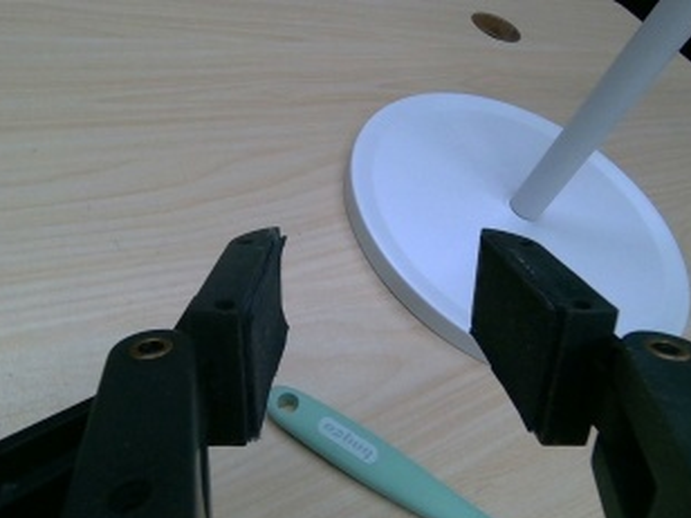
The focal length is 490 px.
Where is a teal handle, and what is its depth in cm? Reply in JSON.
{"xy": [366, 460], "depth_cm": 17.7}
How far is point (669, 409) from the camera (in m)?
0.061
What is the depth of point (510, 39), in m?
0.443
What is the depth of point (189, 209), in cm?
23.2
